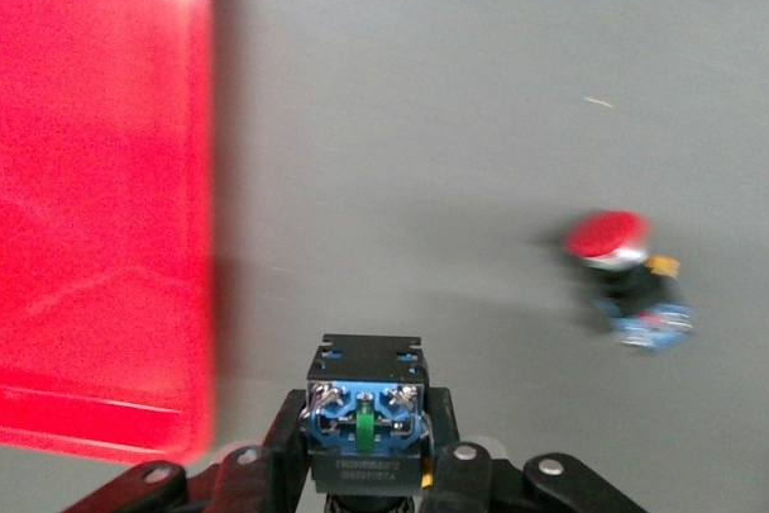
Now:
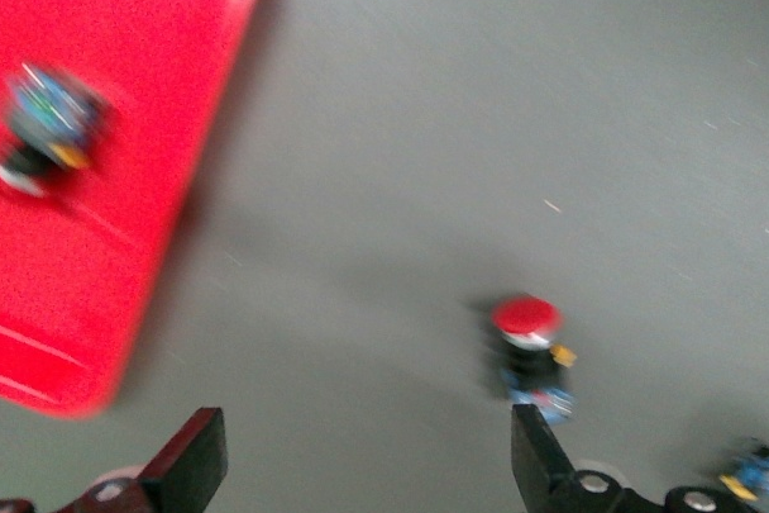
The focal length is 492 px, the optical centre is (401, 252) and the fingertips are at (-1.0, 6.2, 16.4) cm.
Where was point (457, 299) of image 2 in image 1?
[521, 238]
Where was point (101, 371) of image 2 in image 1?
[197, 413]
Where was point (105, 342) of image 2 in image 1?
[187, 385]
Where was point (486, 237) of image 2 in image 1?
[532, 161]
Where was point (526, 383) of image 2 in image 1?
[628, 307]
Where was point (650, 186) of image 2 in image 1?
[709, 39]
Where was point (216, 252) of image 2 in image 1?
[259, 268]
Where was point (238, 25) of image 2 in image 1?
[203, 26]
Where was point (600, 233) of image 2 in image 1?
[664, 114]
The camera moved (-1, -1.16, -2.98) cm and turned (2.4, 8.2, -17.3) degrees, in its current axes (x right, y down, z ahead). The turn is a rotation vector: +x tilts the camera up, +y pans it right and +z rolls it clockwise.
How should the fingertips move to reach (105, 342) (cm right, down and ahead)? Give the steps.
Match in image 1: (187, 385)
Lens distortion: small
Without the rotation = (187, 385) rotated by (-2.4, -8.2, 17.3) degrees = (58, 331)
Parallax in x = 58 - 105 = -47 px
Pixels from centre = 58 - 401 = -343 px
Depth = (focal length * move right - pixels from centre * move ahead) / parallax = (492 * (-1) - (-343) * (-2.98)) / (-47) = (-492 - 1022.14) / (-47) = -1514.14 / (-47) = 32.2 cm
Right of the camera ≈ -19.6 cm
Down from the camera ≈ 5.9 cm
Offset = (right, down, depth) - fingertips = (-19.6, 5.9, 32.2) - (-1.0, 6.2, 16.4) = (-18.6, -0.3, 15.8) cm
Between the fingers? no
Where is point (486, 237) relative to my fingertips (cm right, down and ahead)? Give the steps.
Match in image 1: (532, 161)
Lens distortion: small
Without the rotation = (532, 161) rotated by (-2.4, -8.2, 17.3) degrees = (477, 215)
Parallax in y = 215 - 237 = -22 px
Pixels from centre = 215 - 252 = -37 px
Depth = (focal length * move down - pixels from centre * move ahead) / parallax = (492 * (-1.16) - (-37) * (-2.98)) / (-22) = (-570.72 - 110.26) / (-22) = -680.98 / (-22) = 31.0 cm
Right of the camera = (x - centre x) * depth / focal length = (486 - 401) * 31.0 / 492 = 5.4 cm
Down from the camera = (y - centre y) * depth / focal length = (237 - 252) * 31.0 / 492 = -0.9 cm
Offset = (right, down, depth) - fingertips = (5.4, -0.9, 31.0) - (-1.0, 6.2, 16.4) = (6.4, -7.1, 14.6) cm
Between the fingers? no
